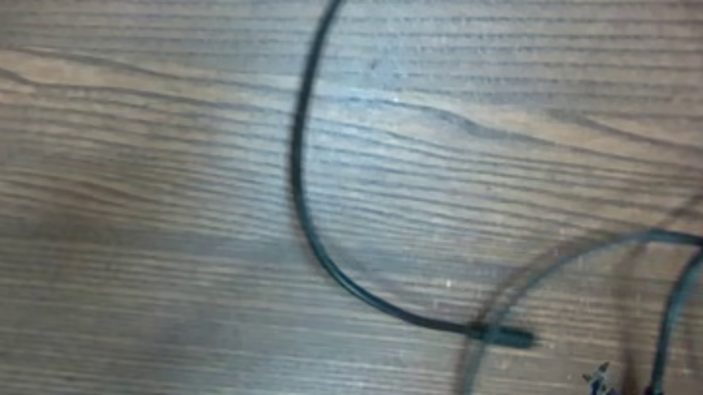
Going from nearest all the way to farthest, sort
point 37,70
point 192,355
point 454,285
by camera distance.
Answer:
point 37,70 < point 192,355 < point 454,285

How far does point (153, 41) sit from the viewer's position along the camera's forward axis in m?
0.27

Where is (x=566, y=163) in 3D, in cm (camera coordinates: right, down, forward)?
(9.9, -1.6, 30.7)

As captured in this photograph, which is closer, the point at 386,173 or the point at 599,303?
the point at 386,173

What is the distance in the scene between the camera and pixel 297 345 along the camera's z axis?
0.941ft

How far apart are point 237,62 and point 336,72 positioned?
4.4 cm

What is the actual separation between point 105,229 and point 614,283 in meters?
0.24

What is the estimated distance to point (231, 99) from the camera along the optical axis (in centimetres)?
27.3

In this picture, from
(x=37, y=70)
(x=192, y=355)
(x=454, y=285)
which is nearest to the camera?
(x=37, y=70)

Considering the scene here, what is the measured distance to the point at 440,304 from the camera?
29.9 cm

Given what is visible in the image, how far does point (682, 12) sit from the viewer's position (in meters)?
0.31

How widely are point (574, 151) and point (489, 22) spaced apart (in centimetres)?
7.3

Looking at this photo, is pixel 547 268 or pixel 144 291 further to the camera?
pixel 547 268

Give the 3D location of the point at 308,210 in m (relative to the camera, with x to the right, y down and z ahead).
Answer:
(-0.020, 0.006, 0.283)

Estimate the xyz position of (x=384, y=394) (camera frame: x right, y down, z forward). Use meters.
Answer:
(0.015, 0.092, 0.297)

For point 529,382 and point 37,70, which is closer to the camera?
point 37,70

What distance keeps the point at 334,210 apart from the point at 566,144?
0.11 meters

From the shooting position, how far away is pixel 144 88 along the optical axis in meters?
0.27

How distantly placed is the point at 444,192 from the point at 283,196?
7.4 cm

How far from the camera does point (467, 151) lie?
0.973 ft

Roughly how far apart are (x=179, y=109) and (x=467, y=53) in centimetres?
13.2

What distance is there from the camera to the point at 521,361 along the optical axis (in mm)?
309

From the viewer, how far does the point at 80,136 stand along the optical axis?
0.26 m
